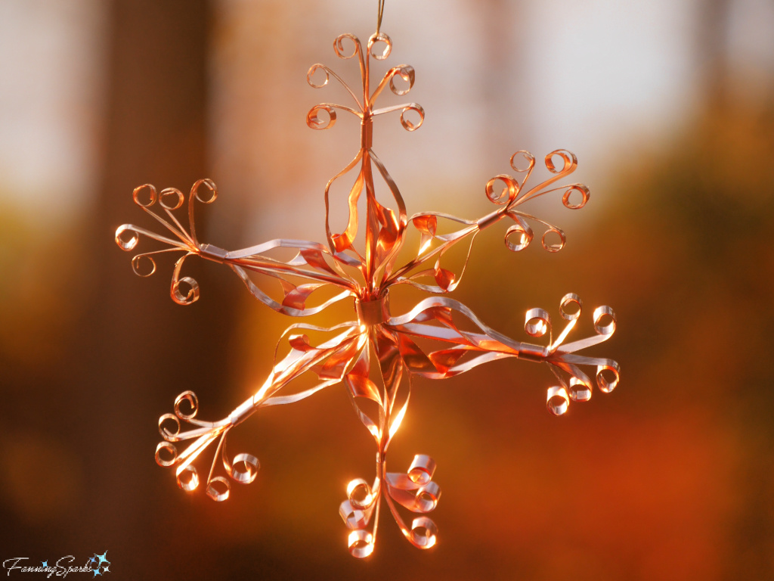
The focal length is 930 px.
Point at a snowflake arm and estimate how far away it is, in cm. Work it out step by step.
Location: (240, 261)
Opposite edges: (120, 226), (352, 291)
Size in pixels = sqrt((352 - 120)^2 + (291 - 226)^2) = 241 px
Real size ≈ 5.7 cm
Depth = focal length * real size / size in pixels = 930 * 5.7 / 241 = 22.0 cm
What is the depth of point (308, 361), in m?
0.222
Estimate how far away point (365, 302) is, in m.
0.218
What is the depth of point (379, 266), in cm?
21.7
